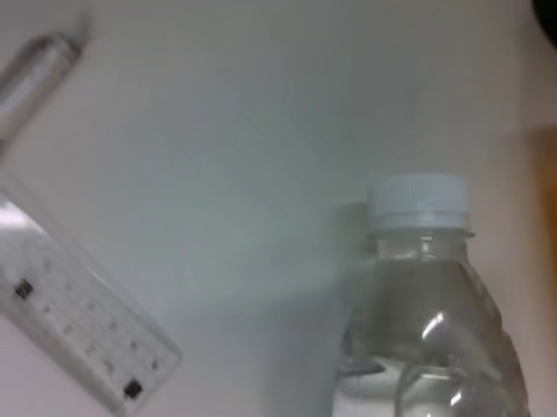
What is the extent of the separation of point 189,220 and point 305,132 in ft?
0.186

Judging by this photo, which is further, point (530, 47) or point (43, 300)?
point (530, 47)

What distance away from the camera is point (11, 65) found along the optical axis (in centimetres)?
19.4

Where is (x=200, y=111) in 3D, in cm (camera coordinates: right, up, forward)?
(-3.2, 3.8, 20.3)

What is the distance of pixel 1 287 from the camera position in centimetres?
18.2

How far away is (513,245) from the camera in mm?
214

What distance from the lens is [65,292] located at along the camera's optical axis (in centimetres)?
18.5

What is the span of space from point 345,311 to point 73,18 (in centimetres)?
15.1

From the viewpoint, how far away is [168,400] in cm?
18.6

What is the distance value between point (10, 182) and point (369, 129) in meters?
0.135

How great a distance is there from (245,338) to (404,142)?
99 mm

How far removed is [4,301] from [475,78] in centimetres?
20.0

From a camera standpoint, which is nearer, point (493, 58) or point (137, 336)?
point (137, 336)

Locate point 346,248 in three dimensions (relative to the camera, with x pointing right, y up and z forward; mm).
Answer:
(24, -15, 204)

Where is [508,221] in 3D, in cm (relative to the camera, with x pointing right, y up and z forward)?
(9.1, -0.5, 21.6)

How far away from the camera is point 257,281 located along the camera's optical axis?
0.645 ft

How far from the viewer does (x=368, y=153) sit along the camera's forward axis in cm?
21.1

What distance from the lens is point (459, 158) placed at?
8.51 inches

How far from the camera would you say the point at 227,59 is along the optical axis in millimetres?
207

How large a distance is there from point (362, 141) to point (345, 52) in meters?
0.037

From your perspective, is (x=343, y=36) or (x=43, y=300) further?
(x=343, y=36)
